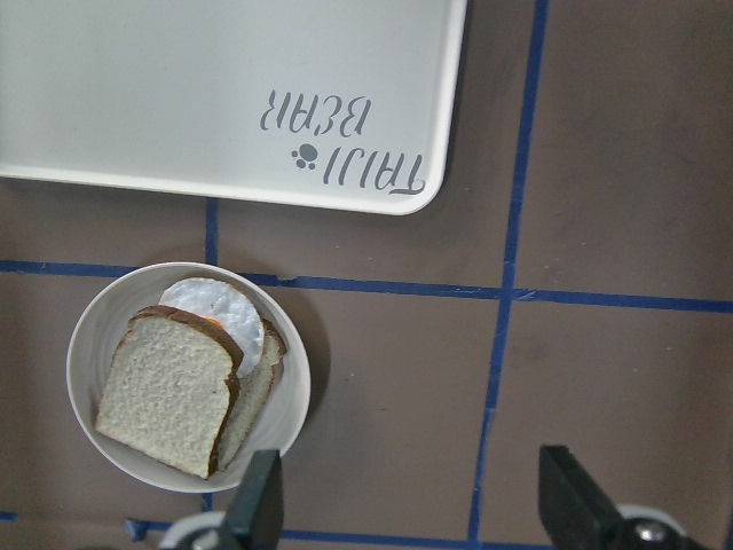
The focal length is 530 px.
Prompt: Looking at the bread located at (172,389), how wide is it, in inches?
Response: 4.1 inches

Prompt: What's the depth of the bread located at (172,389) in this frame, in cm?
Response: 41.9 centimeters

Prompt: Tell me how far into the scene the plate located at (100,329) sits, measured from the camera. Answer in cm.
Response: 43.5 centimeters

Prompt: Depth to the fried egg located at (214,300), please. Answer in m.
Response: 0.421 meters

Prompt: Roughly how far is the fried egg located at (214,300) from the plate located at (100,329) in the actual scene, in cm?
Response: 10.2 centimeters

